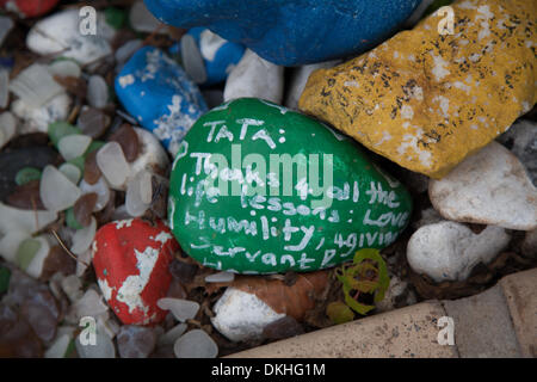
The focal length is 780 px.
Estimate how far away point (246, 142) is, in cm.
42.6
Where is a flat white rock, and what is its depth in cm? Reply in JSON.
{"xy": [452, 250], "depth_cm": 43.1}
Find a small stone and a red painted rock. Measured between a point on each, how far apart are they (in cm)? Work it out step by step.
Small stone: at (160, 96), depth: about 49.8 cm
Red painted rock: at (134, 267), depth: about 45.8 cm
Gap across the image: about 10.6 cm
Depth gap = 49.8 - 45.8 = 4.0 cm
Distance = sqrt(gap across the image^2 + depth gap^2) = sqrt(10.6^2 + 4.0^2) = 11.3 cm
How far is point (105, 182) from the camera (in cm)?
49.3
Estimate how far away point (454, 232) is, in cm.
43.1
